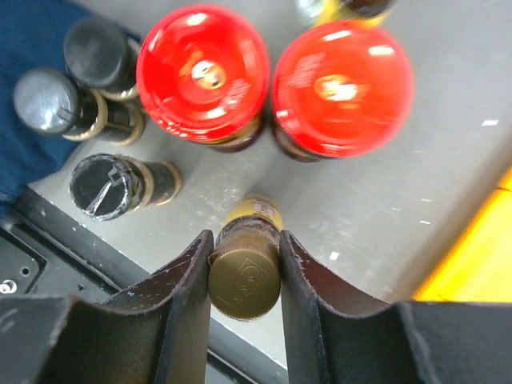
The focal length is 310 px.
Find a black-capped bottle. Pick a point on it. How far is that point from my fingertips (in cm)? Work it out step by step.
Where the fingertips would meet: pixel (248, 237), depth ≈ 14.9 cm
Black-capped bottle: pixel (110, 186), depth ≈ 18.9 cm
Forward = object depth − fingertip depth = 18.9 − 14.9 = 4.0 cm
Right of the fingertips ≈ -8.4 cm
Down from the fingertips ≈ -2.5 cm
Total distance = √(forward² + right² + down²) = √(4.0² + (-8.4)² + (-2.5)²) = 9.6 cm
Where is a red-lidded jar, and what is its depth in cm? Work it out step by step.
Location: (203, 64)
Edges: (138, 64), (267, 86)
Apparent size = √((267 − 138)² + (86 − 64)²) = 131 px
True size ≈ 6.5 cm
Depth = focal length × true size ÷ apparent size = 310 × 6.5 ÷ 131 = 15.4 cm
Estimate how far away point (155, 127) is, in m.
0.290
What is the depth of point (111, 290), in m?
0.307
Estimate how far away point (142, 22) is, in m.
0.282
